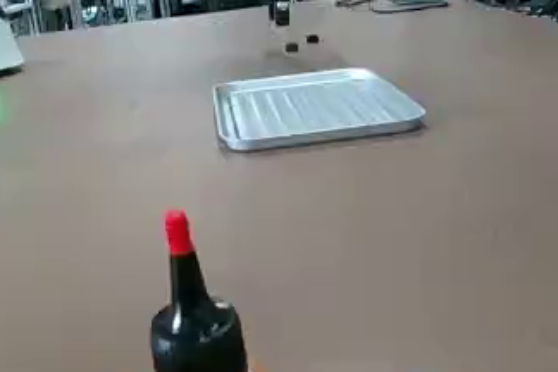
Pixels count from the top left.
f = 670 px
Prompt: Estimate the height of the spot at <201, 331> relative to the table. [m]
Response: 0.104 metres

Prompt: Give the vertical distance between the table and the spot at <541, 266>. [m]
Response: 0.000 metres

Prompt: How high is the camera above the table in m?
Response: 0.189 metres

